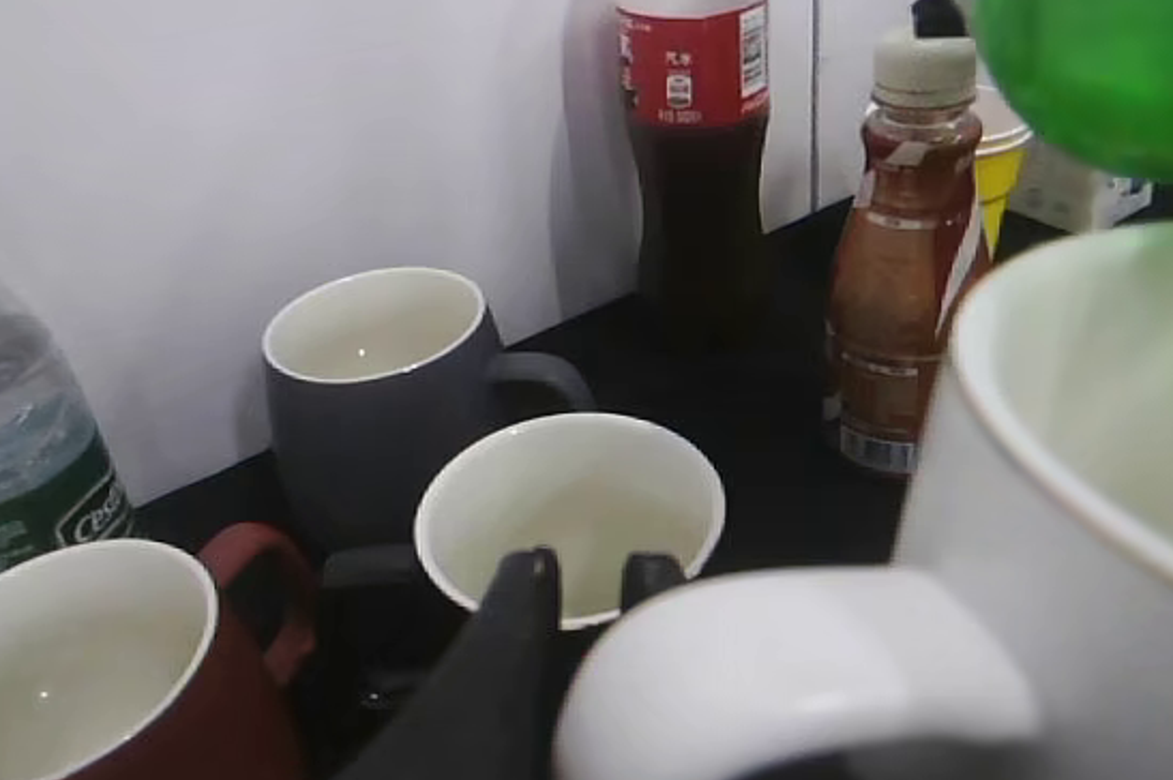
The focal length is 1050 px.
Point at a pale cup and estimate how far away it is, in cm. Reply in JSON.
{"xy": [569, 513], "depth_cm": 29.8}
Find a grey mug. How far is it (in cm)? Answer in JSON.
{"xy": [380, 386], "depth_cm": 32.8}
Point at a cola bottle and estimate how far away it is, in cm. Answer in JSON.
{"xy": [704, 84], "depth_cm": 40.0}
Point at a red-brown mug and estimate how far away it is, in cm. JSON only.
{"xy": [48, 727], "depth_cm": 27.3}
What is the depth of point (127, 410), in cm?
40.3
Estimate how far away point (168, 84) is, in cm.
36.8
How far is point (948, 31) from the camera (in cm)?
31.3
